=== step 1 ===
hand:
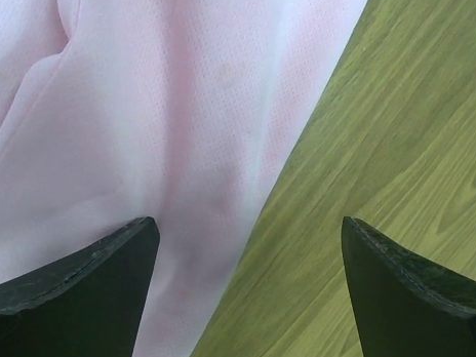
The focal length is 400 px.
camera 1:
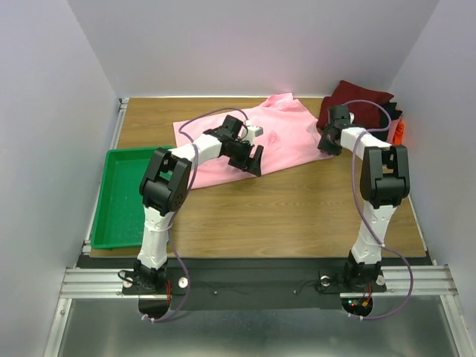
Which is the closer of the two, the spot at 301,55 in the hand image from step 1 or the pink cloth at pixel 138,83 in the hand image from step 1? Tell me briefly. The pink cloth at pixel 138,83 in the hand image from step 1 is in front.
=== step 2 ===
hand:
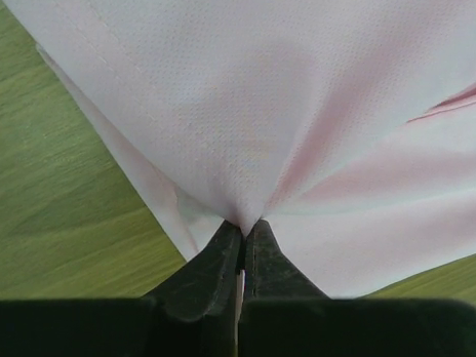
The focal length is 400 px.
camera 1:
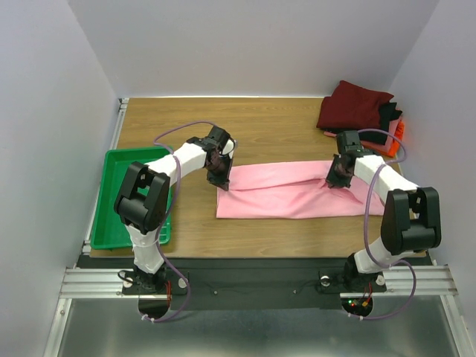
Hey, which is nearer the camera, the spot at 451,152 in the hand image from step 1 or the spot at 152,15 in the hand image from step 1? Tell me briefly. The spot at 152,15 in the hand image from step 1 is in front.
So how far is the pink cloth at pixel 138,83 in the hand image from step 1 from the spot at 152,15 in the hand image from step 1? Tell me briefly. approx 1 inch
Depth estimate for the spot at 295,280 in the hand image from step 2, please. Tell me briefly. The depth is 3 inches.
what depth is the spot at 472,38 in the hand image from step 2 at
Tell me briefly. It's 6 inches away.
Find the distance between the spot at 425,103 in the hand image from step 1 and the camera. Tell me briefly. It's about 8 inches away.
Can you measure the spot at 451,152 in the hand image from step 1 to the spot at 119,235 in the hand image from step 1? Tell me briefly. Looks like 7 inches.
